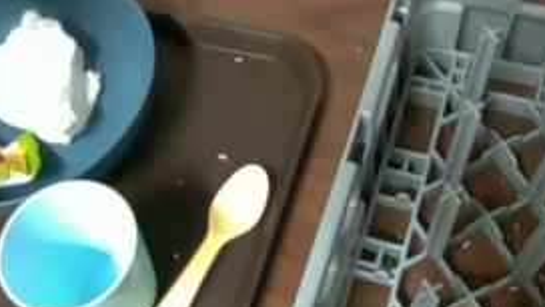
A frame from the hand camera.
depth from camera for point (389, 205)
0.418 m
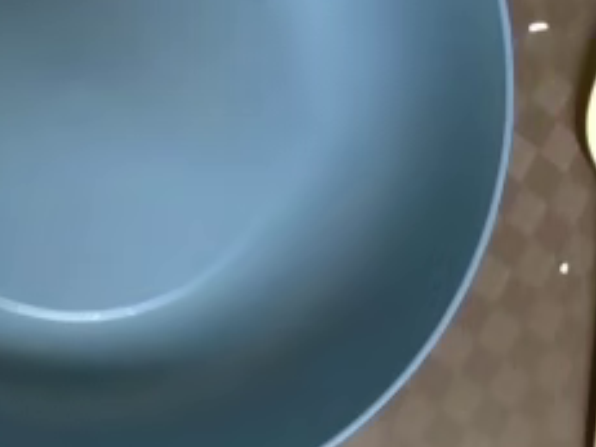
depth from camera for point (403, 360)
0.202 m
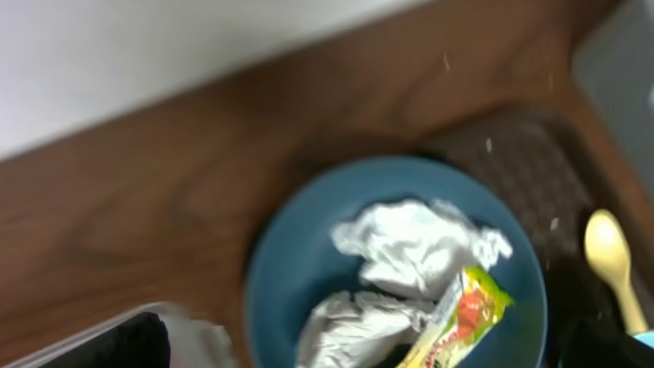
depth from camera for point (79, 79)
0.343 m
